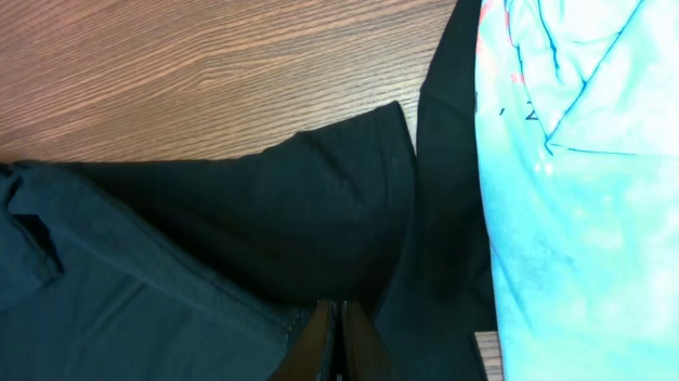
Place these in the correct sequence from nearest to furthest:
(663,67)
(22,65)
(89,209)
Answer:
(663,67) < (89,209) < (22,65)

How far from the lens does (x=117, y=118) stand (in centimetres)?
33.1

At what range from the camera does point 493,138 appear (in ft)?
0.808

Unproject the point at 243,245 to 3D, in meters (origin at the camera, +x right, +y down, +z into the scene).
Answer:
(-0.082, 0.047, 0.300)

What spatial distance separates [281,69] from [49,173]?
246mm

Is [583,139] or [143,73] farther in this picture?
[143,73]

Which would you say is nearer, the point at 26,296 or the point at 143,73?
the point at 143,73

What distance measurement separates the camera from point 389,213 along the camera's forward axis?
0.273 metres

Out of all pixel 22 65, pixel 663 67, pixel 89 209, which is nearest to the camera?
pixel 663 67

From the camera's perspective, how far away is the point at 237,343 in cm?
30.3

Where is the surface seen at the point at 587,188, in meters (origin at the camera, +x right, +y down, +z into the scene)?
(0.165, -0.001, 0.233)

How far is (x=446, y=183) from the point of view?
26.0 cm

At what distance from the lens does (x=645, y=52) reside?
214 mm

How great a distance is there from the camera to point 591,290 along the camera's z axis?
0.764ft

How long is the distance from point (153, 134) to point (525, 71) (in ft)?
1.027

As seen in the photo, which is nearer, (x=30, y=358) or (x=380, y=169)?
(x=380, y=169)

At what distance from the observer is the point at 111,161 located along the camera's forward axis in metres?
0.334

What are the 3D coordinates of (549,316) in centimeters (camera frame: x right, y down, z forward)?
(14.5, 8.7, 24.1)

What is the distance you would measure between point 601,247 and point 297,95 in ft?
0.806

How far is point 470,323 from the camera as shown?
25.6 cm

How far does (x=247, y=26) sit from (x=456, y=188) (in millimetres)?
220

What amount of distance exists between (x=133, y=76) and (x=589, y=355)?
1.420ft

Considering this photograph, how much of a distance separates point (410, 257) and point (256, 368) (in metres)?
0.167
